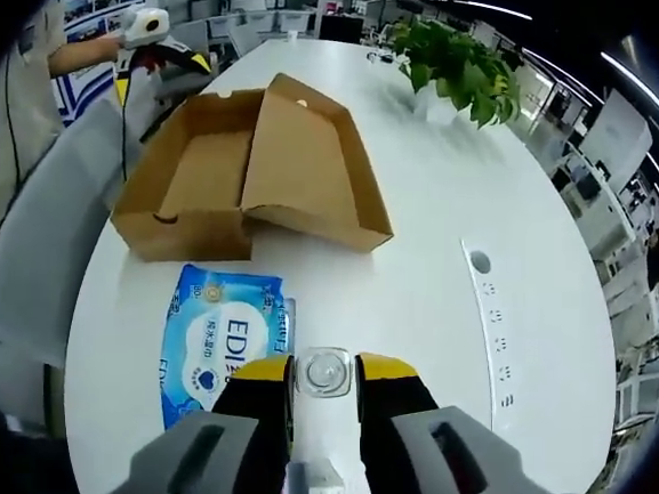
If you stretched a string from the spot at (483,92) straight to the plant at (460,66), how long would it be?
~7.6 cm
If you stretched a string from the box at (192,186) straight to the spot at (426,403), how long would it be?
~37.7 cm
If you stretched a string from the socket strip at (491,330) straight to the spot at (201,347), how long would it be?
~34.0 cm
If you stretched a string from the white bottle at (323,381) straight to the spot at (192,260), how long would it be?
~22.8 cm
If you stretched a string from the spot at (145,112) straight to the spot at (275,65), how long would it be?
~170.4 cm
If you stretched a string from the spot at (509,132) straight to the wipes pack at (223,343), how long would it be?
~114.0 cm
